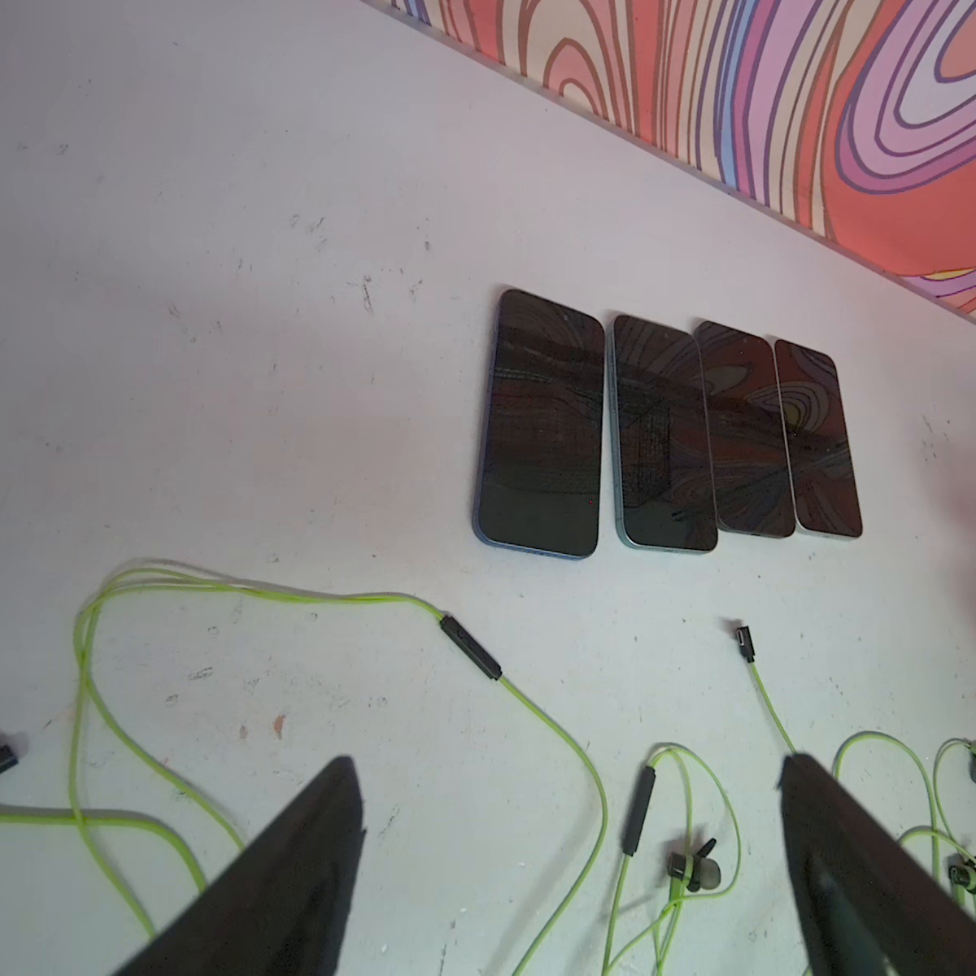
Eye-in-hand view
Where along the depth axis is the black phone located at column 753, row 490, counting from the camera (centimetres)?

37.6 cm.

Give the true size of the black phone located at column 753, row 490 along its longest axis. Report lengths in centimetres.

14.9 cm.

